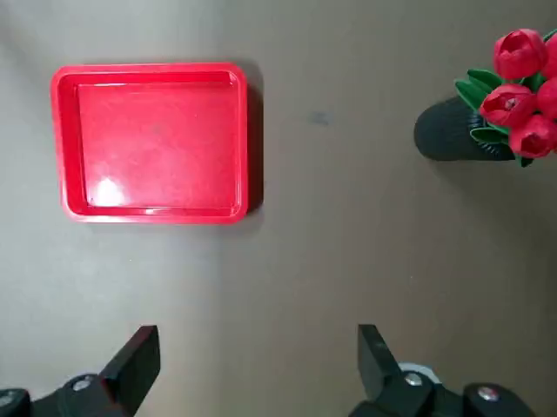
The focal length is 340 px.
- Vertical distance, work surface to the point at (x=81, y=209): 0.6 in
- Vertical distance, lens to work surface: 23.1 in
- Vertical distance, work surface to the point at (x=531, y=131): 12.1 in
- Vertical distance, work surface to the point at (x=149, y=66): 1.1 in
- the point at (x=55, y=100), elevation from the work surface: 1.2 in
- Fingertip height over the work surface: 17.4 in
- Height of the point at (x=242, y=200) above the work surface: 1.2 in
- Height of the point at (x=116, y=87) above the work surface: 0.0 in
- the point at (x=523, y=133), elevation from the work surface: 12.0 in
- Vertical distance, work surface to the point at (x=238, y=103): 1.1 in
